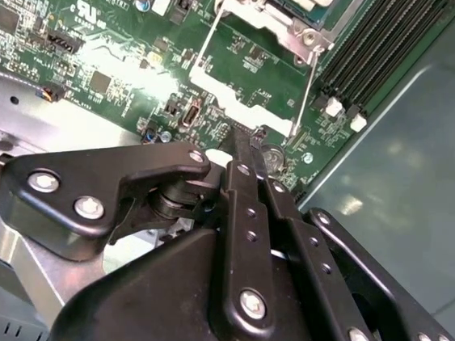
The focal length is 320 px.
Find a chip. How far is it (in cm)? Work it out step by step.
Position in the image: (6, 20)
Edge pixels: (2, 29), (11, 11)
Size in the image = √((11 − 2)² + (29 − 11)²) = 20 px
Real size ≈ 1.2 cm
Distance = focal length × real size / size in the image = 320 × 1.2 / 20 = 19.2 cm
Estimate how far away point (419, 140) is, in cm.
17.2
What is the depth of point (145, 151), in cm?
10.2
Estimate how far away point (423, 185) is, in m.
0.16
